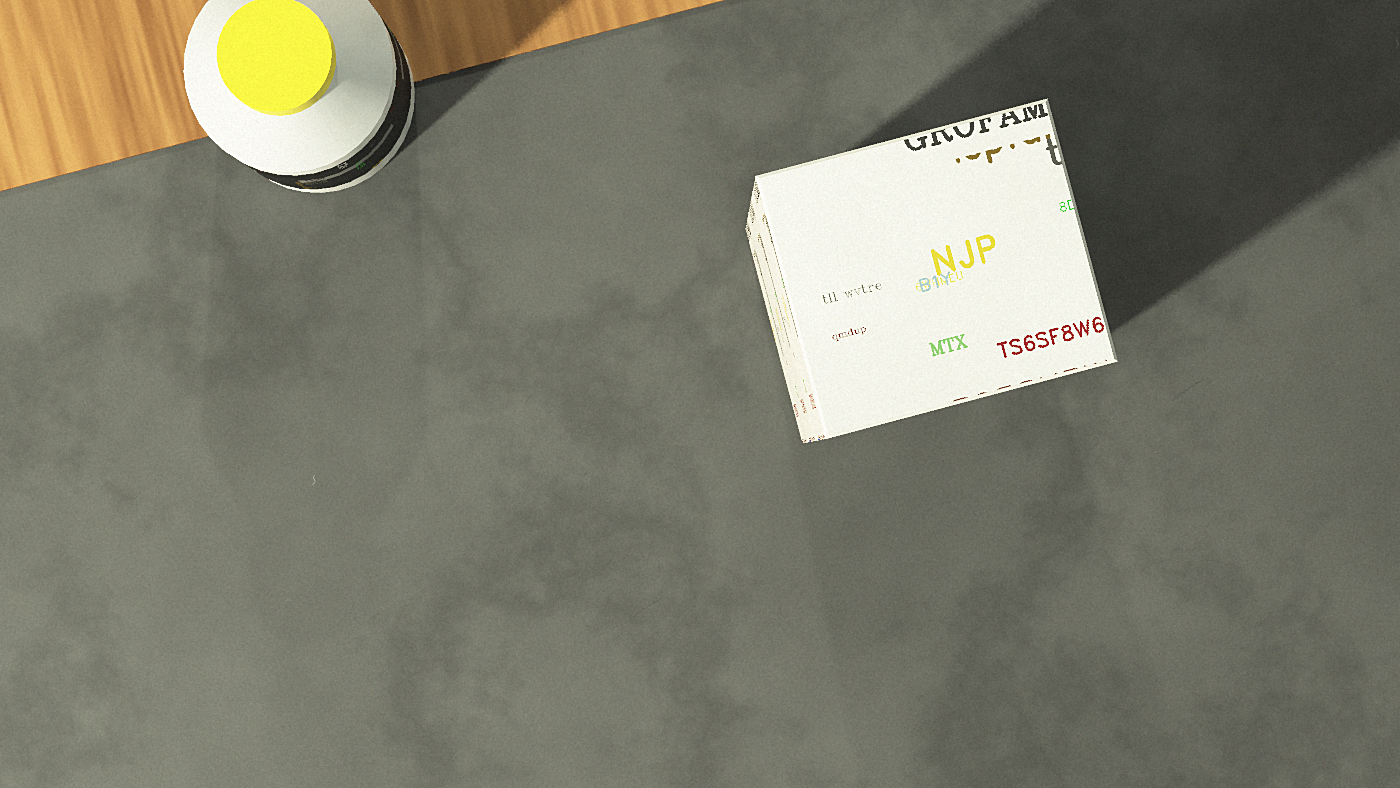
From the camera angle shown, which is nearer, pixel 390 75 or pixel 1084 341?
pixel 1084 341

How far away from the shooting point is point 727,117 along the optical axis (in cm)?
114.6

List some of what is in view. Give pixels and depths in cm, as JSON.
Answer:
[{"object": "box", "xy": [926, 272], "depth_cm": 93.1}]

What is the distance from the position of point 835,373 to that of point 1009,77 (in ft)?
0.79

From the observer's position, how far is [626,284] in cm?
114.5

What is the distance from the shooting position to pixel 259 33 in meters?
1.03

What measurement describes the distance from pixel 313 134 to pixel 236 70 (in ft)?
0.11

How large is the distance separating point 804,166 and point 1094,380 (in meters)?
0.24

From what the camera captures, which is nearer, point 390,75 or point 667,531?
point 390,75

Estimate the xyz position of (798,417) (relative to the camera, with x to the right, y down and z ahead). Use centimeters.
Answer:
(2.8, 0.7, 111.4)

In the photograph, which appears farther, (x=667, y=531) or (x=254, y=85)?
(x=667, y=531)

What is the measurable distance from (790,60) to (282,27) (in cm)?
18.0

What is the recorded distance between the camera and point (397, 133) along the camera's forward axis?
3.670 ft

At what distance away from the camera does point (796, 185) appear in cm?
93.1

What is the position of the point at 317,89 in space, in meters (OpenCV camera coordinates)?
(-0.100, -0.079, 1.027)

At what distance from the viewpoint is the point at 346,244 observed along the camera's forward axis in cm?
114.5

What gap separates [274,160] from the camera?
1058 millimetres

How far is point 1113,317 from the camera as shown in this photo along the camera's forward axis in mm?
1145
